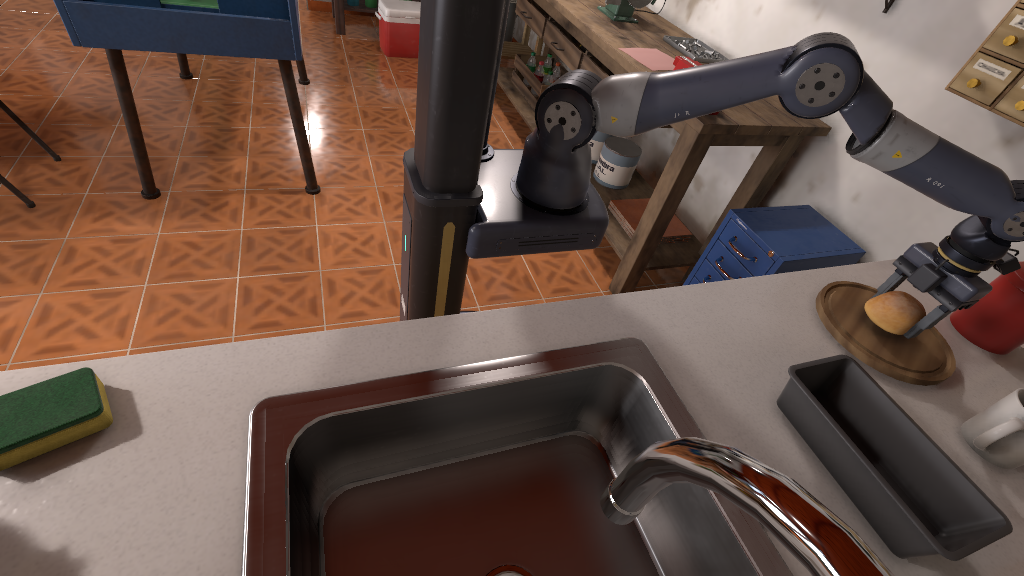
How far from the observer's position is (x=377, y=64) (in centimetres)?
349.9

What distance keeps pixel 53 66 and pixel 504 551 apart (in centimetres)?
366.5

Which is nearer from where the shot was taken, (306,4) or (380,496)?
(380,496)

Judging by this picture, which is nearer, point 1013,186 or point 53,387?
point 53,387

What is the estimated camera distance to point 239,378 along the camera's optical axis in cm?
55.2

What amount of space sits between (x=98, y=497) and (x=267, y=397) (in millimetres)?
163

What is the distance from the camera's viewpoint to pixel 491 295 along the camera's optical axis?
200.8cm

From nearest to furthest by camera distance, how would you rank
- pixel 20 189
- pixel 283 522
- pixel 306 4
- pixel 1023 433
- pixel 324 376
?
pixel 283 522
pixel 324 376
pixel 1023 433
pixel 20 189
pixel 306 4

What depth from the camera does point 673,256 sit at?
2151mm

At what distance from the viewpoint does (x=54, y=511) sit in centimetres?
42.7

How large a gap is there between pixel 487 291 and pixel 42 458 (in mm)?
1612

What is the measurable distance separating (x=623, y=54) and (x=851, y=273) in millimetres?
1288

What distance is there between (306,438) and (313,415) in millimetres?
27

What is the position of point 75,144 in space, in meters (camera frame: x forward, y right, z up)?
(2.201, -2.067, 0.679)

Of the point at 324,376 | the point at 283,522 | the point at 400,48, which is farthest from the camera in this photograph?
the point at 400,48

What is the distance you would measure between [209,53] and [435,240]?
1.51 m

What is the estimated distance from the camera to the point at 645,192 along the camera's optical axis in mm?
2522

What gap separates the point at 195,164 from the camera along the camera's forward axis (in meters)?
2.26

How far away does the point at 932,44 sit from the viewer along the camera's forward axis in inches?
55.68

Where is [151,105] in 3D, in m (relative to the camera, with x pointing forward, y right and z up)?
(2.551, -1.978, 1.002)

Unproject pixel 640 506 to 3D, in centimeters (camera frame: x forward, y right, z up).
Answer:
(29.0, 8.0, -13.6)

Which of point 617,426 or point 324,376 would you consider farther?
point 617,426

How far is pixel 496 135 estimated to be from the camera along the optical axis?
305.2cm
